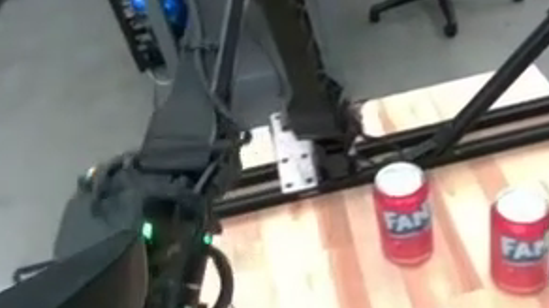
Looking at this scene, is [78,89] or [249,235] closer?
[249,235]

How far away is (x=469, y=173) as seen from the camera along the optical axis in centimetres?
84.7

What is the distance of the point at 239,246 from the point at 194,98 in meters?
0.378

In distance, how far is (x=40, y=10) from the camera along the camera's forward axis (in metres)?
3.442

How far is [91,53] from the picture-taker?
9.512ft

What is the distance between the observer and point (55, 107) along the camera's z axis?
258.1 cm

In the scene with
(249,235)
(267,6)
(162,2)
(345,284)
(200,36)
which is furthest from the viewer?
(162,2)

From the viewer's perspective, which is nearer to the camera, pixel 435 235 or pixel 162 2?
pixel 435 235

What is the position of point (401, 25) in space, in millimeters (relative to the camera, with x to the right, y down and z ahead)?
(554, -559, 2631)

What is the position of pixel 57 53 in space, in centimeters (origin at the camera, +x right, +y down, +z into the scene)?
(-104.7, -48.6, 297.4)

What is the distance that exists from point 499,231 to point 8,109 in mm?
2466

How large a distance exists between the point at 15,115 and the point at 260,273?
2.126m

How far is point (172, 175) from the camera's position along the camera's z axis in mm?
459

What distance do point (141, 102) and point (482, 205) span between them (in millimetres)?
1887

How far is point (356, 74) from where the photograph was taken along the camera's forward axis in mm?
2418

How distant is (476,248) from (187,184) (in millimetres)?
438

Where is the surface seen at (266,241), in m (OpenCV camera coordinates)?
(-0.011, 0.119, 0.830)

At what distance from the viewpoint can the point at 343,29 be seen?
8.906ft

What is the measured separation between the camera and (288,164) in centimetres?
88.9

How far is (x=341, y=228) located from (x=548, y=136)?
0.332 meters

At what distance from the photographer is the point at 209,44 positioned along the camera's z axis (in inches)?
20.34

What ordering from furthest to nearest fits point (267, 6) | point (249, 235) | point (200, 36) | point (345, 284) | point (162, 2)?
point (162, 2)
point (249, 235)
point (345, 284)
point (267, 6)
point (200, 36)

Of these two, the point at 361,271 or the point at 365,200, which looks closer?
the point at 361,271
